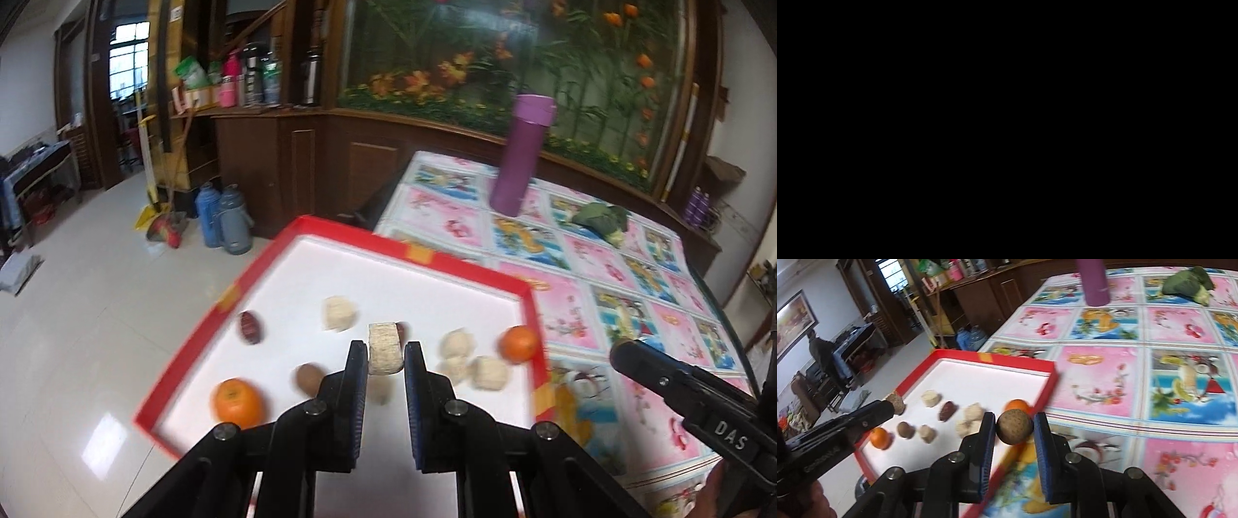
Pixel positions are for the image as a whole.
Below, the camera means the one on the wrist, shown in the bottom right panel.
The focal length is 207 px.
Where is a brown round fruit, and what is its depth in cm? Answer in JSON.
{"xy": [1014, 425], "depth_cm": 11.1}
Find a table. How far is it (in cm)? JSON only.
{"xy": [1183, 354], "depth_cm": 21.3}
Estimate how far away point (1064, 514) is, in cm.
13.6
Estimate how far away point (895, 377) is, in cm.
238.2
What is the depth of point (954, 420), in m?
0.26
